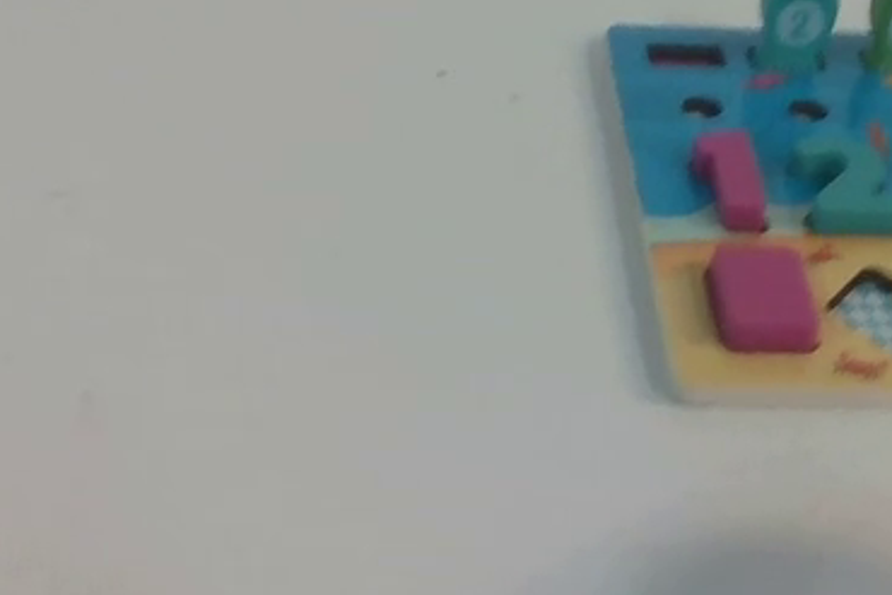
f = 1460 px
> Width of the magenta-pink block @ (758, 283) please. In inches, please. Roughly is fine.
1
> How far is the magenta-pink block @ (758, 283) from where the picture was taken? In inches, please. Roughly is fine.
15
